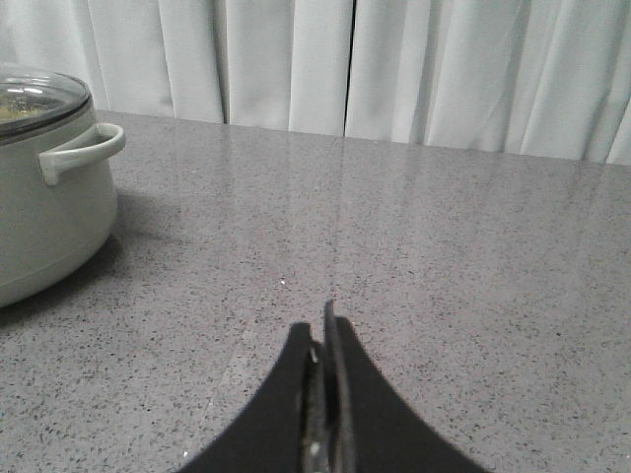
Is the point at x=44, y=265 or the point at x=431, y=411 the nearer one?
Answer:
The point at x=431, y=411
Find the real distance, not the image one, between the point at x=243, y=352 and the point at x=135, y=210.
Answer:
0.255 meters
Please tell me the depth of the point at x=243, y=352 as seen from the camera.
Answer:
0.350 meters
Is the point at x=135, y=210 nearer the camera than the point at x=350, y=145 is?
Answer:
Yep
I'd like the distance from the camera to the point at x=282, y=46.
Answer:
0.743 meters
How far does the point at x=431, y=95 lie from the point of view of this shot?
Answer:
0.735 meters
